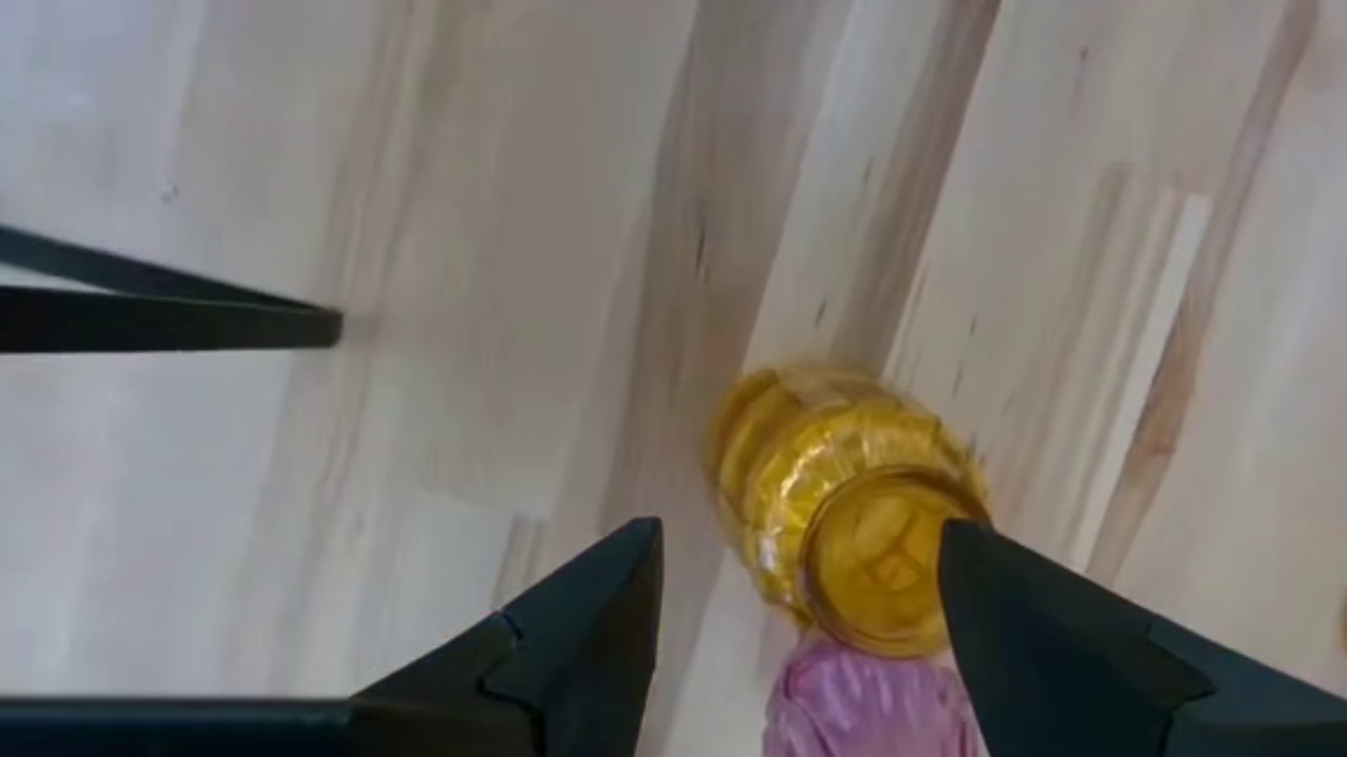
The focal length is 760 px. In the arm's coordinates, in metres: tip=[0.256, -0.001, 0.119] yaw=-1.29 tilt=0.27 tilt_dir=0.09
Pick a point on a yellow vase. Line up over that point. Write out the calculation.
Yellow vase: pixel (844, 474)
Going straight down, the gripper lands at: (785, 504)
Error right in the picture ≈ 0.011 m
Error up in the picture ≈ 0.006 m
Picture right, in the arm's axes = (cos(yaw), sin(yaw)) = (cos(-1.29), sin(-1.29)) = (0.277, -0.961)
Picture up, in the arm's axes = (-sin(yaw), cos(yaw)) = (0.961, 0.277)
Move = error right × picture right + error up × picture up = 0.011 × (0.277, -0.961) + 0.006 × (0.961, 0.277) = (0.009, -0.009) m
New position = tip + move = (0.256, -0.001) + (0.009, -0.009) = (0.265, -0.010) m
Length of the move = √(0.009² + (-0.009)²) = 0.013 m
Already lined up (within 0.02 m)? 0.013 < 0.02, so yes
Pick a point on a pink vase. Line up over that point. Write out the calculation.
Pink vase: pixel (869, 732)
Going straight down, the gripper lands at: (785, 504)
Error right in the picture ≈ 0.026 m
Error up in the picture ≈ -0.067 m
Picture right, in the arm's axes = (cos(yaw), sin(yaw)) = (cos(-1.29), sin(-1.29)) = (0.277, -0.961)
Picture up, in the arm's axes = (-sin(yaw), cos(yaw)) = (0.961, 0.277)
Move = error right × picture right + error up × picture up = 0.026 × (0.277, -0.961) + (-0.067) × (0.961, 0.277) = (-0.057, -0.044) m
New position = tip + move = (0.256, -0.001) + (-0.057, -0.044) = (0.199, -0.045) m
Length of the move = √((-0.057)² + (-0.044)²) = 0.072 m
Already lined up (within 0.02 m)? 0.072 ≥ 0.02, so no
